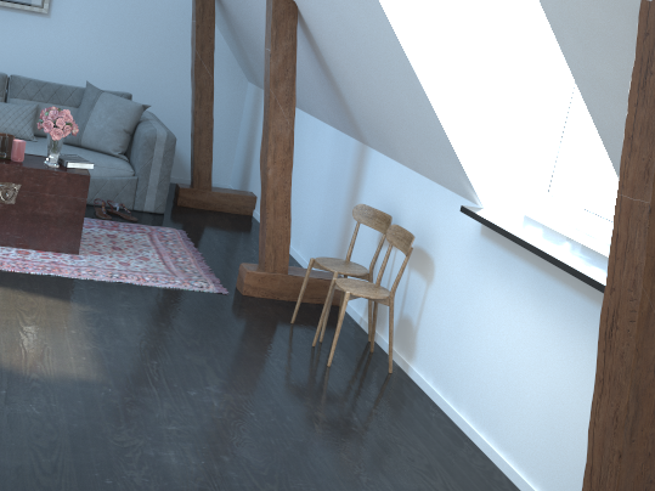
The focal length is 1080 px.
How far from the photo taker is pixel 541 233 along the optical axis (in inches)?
179

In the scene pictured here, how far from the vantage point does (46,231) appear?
624 centimetres

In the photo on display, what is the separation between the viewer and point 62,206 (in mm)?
6224

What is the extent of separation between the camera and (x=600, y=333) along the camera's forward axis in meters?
2.84

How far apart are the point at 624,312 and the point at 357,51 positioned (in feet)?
9.32

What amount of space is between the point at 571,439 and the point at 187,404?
1541 mm

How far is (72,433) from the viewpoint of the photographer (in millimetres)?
3969

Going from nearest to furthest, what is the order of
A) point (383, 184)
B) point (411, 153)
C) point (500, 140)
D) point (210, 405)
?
point (210, 405) → point (500, 140) → point (411, 153) → point (383, 184)

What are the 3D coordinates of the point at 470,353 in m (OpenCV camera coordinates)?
(0.64, 0.48, 4.87)

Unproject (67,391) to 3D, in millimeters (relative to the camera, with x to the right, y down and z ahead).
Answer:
(-1057, 595, 4329)

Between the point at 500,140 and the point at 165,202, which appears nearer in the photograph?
the point at 500,140

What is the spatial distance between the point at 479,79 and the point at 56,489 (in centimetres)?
248

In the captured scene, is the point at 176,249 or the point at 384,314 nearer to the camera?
the point at 384,314

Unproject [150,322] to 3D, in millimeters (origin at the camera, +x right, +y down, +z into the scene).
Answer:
(-895, 389, 5396)

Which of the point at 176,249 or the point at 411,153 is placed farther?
the point at 176,249

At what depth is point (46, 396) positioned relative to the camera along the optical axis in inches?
167

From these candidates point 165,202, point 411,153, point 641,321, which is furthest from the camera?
point 165,202

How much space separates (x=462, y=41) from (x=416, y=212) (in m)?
1.17

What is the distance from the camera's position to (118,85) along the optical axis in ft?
28.7

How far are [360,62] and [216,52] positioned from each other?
380 centimetres

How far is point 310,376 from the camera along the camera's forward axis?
511 centimetres

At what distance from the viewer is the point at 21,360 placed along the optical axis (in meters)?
4.56

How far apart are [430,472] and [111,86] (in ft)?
17.7
